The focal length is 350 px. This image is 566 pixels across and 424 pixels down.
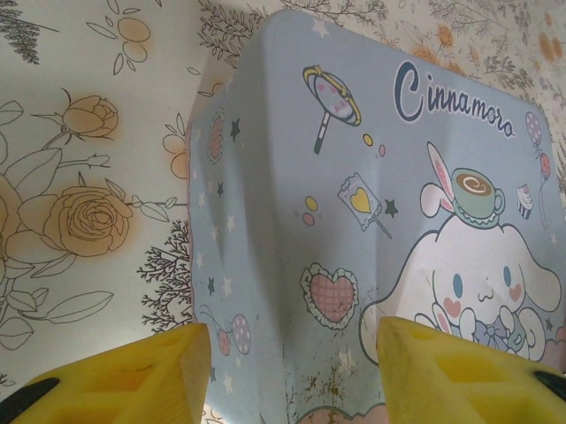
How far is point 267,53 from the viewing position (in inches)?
3.41

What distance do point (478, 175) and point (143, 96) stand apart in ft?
0.46

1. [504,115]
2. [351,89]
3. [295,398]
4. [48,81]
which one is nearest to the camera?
[295,398]

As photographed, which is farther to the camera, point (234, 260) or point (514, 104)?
point (514, 104)

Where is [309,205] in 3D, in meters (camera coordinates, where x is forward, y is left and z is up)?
(0.087, -0.006, 0.002)

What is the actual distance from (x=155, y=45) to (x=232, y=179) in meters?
0.09

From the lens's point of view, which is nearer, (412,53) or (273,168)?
(273,168)

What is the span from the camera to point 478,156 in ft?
0.44

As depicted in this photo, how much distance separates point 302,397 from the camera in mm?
79

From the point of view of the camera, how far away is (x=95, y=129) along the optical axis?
0.13m

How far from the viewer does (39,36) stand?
12.6 centimetres

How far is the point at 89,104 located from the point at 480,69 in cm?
33.0

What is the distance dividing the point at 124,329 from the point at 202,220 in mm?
49

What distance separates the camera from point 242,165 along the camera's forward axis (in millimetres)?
99

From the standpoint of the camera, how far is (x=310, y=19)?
9.5 cm

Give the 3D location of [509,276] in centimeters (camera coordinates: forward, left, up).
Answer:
(13.5, -8.8, -2.5)

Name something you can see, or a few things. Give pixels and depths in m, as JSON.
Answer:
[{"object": "box", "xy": [292, 221], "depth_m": 0.084}]

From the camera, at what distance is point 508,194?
0.467 ft
